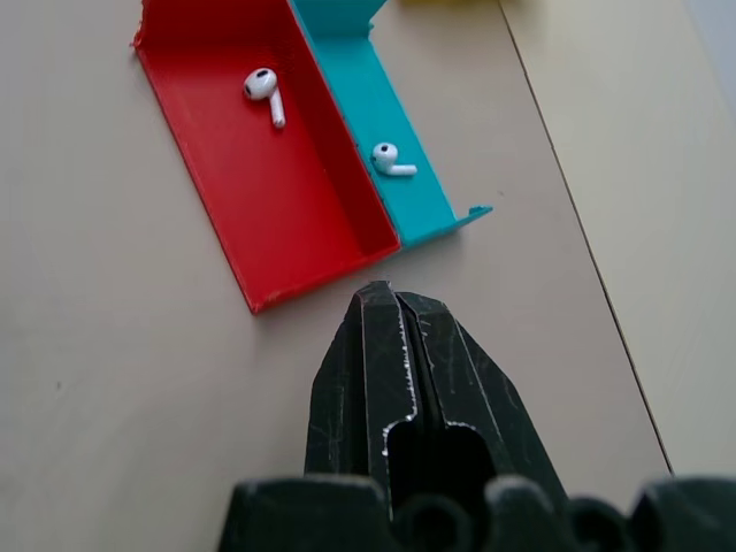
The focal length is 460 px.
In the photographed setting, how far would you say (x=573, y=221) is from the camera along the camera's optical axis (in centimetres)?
35.4

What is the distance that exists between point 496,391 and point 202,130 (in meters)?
0.20

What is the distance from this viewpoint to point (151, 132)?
21.0 cm

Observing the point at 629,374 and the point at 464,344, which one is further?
the point at 629,374

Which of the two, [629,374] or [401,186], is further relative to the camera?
[629,374]

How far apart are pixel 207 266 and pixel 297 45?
120mm

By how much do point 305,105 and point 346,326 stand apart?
0.619 ft

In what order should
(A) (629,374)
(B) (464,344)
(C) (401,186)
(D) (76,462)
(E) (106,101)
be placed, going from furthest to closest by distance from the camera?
(A) (629,374), (C) (401,186), (E) (106,101), (D) (76,462), (B) (464,344)

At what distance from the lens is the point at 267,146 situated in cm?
23.3

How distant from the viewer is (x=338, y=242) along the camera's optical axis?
0.773ft

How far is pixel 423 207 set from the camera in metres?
0.27

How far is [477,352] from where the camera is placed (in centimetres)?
7.2

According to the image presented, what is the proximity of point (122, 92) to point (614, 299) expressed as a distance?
1.156 ft

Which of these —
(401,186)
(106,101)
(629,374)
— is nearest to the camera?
(106,101)

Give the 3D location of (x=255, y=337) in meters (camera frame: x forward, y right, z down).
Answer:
(0.204, -0.048, 0.028)

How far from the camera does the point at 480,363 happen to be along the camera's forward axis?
0.228 feet

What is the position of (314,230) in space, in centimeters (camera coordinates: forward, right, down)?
(23.1, -2.4, -2.3)

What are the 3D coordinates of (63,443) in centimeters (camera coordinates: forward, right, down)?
(16.1, -10.6, 6.0)

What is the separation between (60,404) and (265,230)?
0.354ft

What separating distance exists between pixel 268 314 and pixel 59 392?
0.09m

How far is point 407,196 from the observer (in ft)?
0.88

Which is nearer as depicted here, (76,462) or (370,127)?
(76,462)

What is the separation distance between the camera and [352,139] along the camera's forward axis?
0.728 ft
